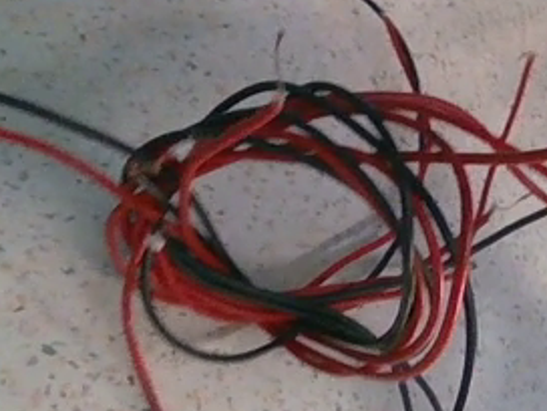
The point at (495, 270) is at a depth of 38.1 centimeters.
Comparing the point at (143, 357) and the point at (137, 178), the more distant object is the point at (143, 357).
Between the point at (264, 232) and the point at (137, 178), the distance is 8.7 centimeters.
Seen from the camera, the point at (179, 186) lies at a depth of 23.4 centimeters.
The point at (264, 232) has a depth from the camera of 31.6 centimeters.
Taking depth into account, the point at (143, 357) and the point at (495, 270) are 18.6 centimeters apart.
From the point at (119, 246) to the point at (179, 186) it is 5.6 centimeters.
